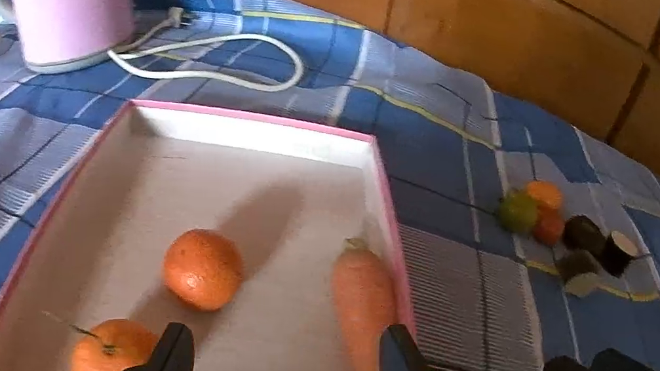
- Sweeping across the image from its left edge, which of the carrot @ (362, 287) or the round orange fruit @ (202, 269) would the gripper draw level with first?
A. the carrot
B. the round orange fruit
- B. the round orange fruit
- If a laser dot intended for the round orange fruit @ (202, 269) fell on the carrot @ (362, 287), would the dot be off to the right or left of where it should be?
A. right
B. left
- A. right
